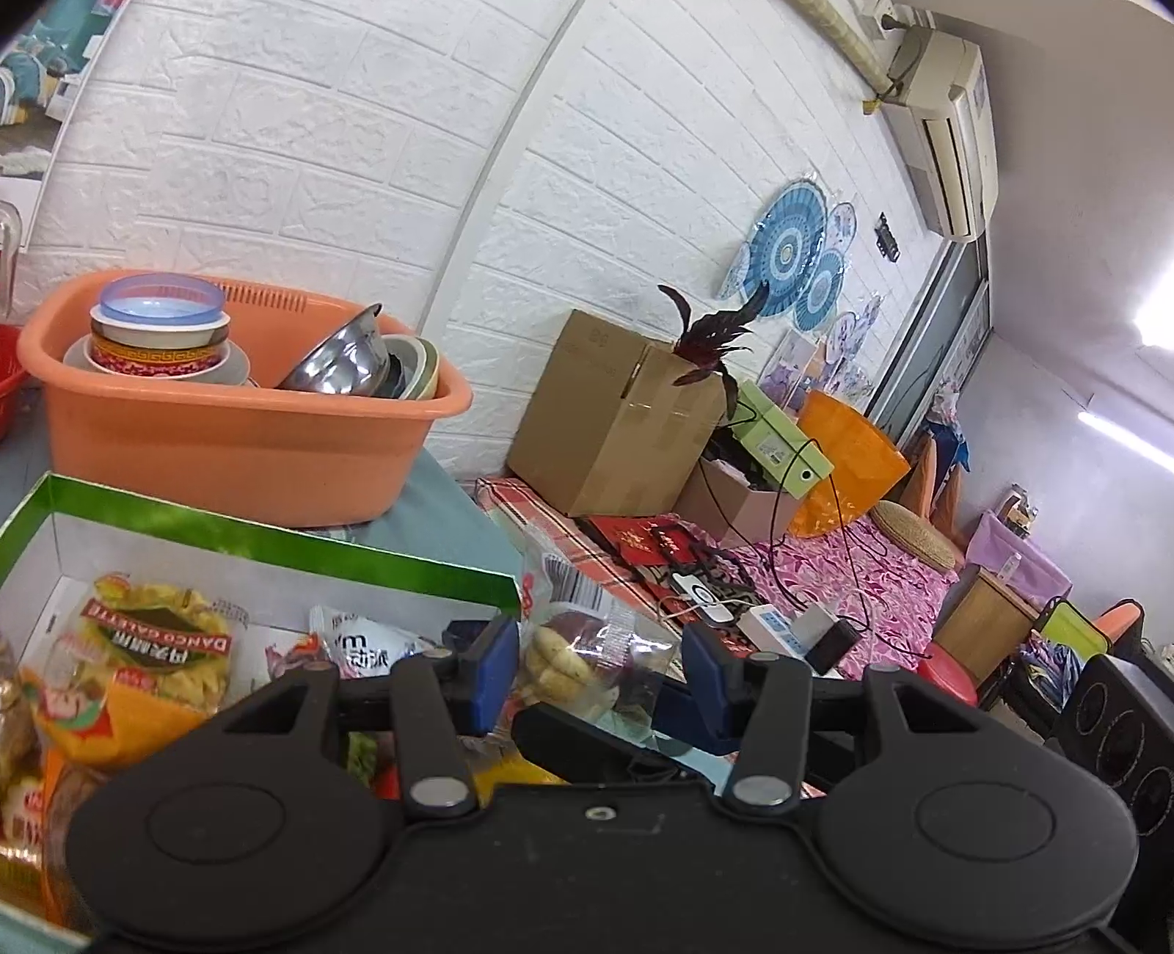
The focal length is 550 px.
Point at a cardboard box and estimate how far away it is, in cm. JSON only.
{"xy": [613, 414], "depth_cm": 66.0}
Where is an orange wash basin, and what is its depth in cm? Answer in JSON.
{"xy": [243, 439], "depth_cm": 24.9}
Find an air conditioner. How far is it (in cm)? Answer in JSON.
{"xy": [946, 139], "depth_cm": 82.7}
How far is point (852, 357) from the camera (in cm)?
146.4
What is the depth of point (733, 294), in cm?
91.1
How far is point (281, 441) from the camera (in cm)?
26.7
